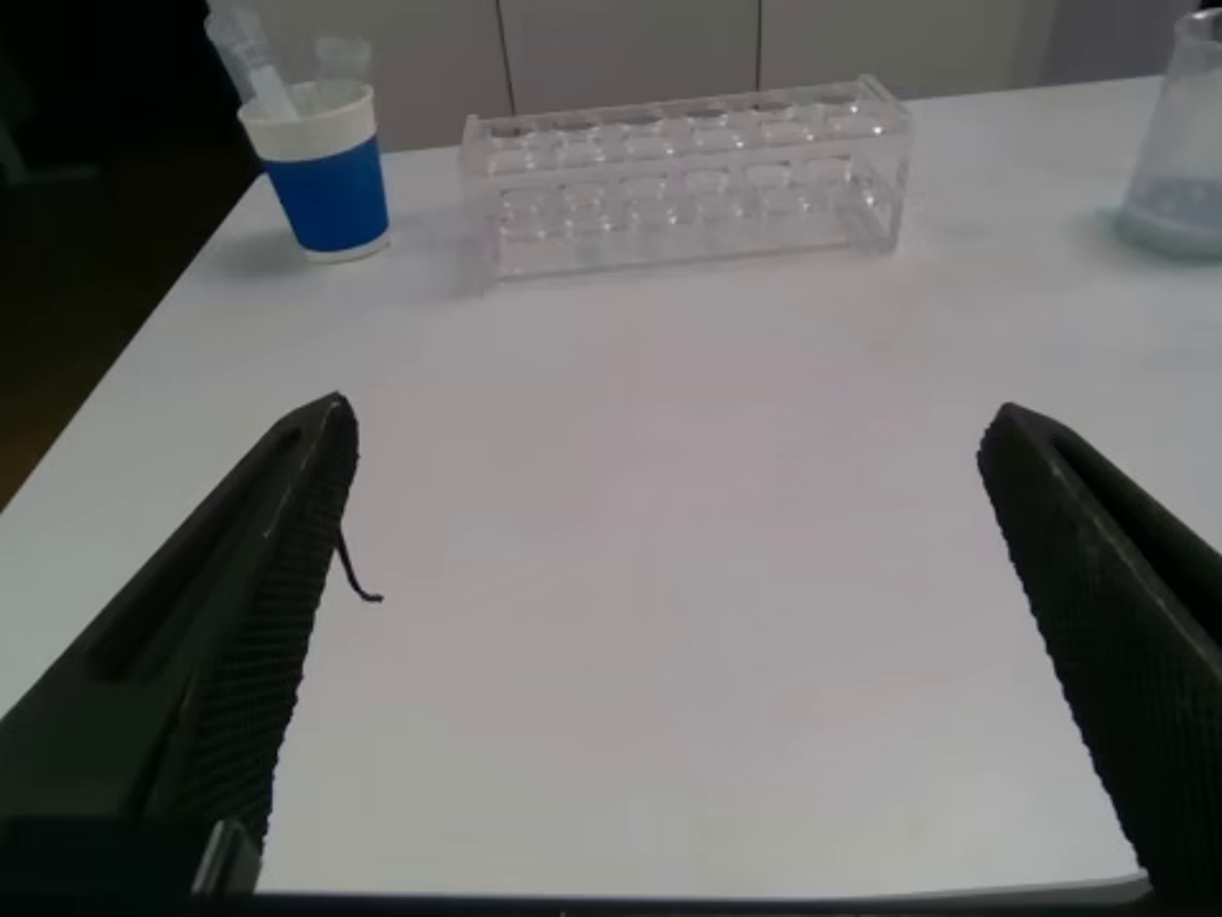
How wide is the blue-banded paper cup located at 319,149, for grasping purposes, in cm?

about 6.3cm

